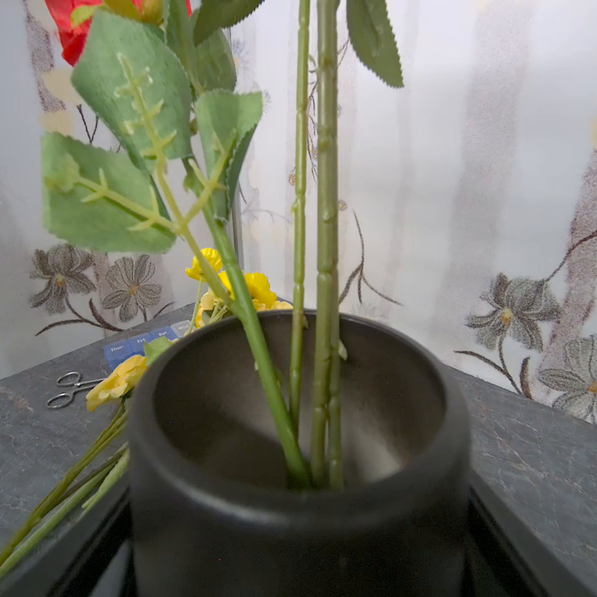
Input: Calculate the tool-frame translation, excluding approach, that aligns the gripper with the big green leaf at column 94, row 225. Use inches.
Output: 2.1 in to the left, then 2.5 in up
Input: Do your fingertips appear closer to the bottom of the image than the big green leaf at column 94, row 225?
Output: yes
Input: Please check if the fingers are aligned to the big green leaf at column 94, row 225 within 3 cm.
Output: no
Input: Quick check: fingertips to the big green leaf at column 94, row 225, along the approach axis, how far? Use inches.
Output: approx. 0.9 in
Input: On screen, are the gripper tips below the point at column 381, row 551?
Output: no
